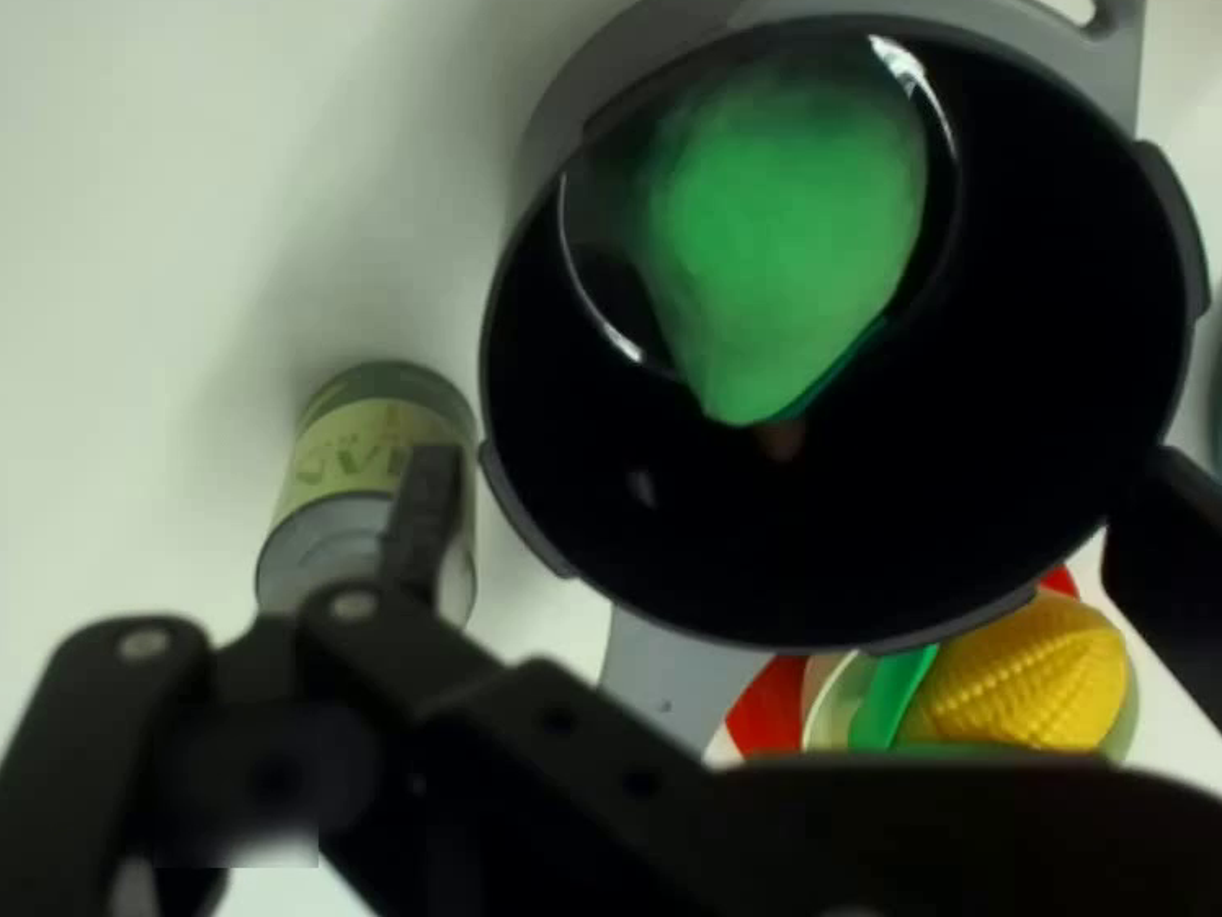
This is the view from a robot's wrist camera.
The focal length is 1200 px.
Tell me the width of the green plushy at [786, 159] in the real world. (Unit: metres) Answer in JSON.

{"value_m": 0.049}

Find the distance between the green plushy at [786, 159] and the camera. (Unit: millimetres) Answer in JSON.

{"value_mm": 192}

